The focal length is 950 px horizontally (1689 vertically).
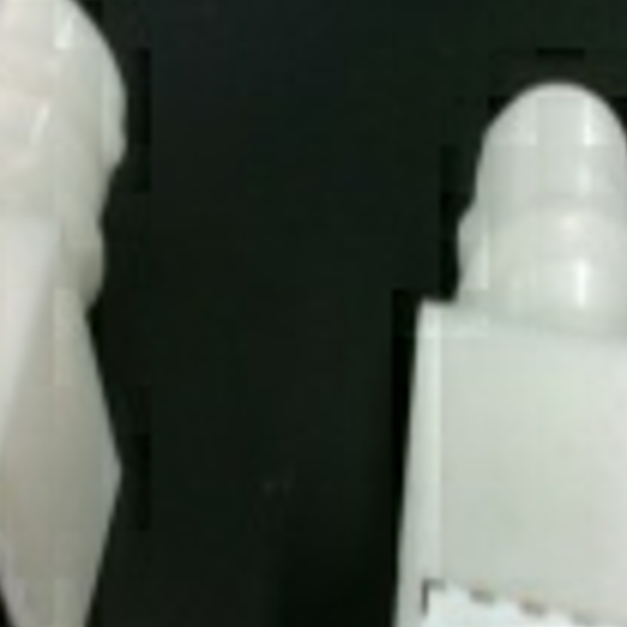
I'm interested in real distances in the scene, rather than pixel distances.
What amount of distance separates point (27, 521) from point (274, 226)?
1.99 inches

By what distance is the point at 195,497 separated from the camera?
12.7cm

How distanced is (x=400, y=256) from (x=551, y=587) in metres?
0.058

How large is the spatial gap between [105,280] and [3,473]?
4.4cm

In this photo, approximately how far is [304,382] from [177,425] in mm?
18

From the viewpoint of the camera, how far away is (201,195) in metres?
0.146

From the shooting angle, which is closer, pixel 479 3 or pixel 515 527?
pixel 515 527

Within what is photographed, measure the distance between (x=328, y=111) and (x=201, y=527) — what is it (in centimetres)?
4.6

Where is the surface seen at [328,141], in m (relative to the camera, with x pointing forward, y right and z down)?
(0.149, 0.002, -0.015)

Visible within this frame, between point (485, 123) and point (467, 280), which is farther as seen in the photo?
point (485, 123)

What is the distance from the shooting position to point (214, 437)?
0.428ft

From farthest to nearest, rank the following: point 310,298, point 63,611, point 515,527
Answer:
point 310,298 → point 63,611 → point 515,527

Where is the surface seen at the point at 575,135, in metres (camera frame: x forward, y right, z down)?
(0.117, 0.032, -0.012)

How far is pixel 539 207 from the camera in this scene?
11.2cm

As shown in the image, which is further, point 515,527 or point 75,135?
point 75,135

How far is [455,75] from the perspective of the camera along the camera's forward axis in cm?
15.2

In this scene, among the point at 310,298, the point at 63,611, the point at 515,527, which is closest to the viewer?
the point at 515,527

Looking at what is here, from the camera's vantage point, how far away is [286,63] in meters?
0.155

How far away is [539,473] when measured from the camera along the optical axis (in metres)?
0.091

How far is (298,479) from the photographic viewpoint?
0.127 metres

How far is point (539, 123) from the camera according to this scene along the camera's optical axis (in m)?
0.119

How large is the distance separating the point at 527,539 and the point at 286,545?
4.3 centimetres

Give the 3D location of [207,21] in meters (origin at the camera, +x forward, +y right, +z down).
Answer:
(0.159, -0.017, -0.027)
